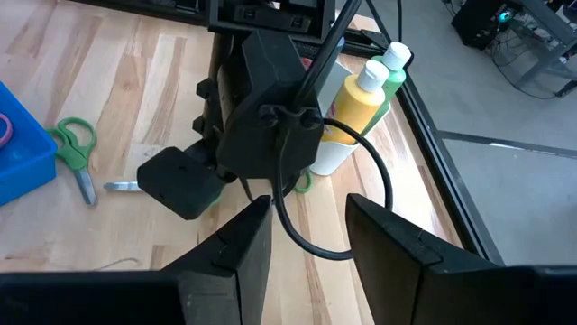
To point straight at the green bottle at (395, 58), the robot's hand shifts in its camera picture up.
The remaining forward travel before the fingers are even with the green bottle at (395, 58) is 0.267 m.
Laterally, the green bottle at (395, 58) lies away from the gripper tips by 0.116 m to the right.
